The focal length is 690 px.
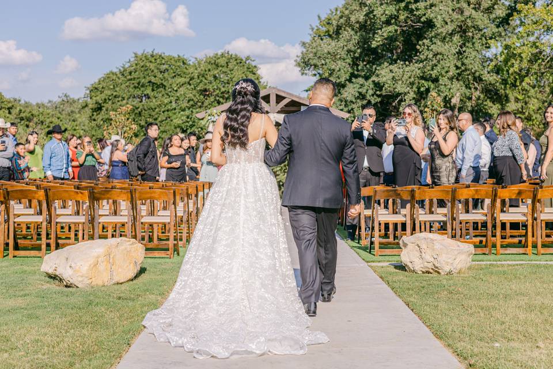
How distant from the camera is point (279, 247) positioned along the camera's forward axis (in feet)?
20.4

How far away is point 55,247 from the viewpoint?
10867 mm

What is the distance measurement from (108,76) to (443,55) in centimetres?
3698

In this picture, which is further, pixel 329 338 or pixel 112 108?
pixel 112 108

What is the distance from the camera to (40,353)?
505 centimetres

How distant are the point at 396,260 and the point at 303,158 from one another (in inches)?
162

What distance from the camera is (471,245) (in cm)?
866

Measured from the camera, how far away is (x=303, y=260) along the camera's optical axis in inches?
254

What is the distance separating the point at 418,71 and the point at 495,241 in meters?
21.5

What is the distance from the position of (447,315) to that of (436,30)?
90.9ft

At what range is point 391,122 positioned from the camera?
12664 millimetres

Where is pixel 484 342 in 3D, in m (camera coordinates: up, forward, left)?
(-1.21, 5.25, -1.59)

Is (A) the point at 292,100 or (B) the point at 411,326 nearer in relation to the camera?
(B) the point at 411,326

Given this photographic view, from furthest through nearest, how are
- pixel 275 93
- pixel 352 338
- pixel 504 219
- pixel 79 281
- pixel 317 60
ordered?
1. pixel 317 60
2. pixel 275 93
3. pixel 504 219
4. pixel 79 281
5. pixel 352 338

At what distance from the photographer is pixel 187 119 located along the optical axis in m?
38.6

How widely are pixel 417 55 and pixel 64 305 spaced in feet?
100

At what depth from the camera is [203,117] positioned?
2823 cm

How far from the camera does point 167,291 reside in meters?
7.56

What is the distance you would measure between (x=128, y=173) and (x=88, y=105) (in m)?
46.2

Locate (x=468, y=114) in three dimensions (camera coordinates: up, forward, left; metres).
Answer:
(1.26, 12.35, -3.45)

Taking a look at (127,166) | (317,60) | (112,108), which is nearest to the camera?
(127,166)

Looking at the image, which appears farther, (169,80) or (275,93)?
(169,80)

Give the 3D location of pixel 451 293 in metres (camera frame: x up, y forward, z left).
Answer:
(-1.15, 7.22, -1.83)
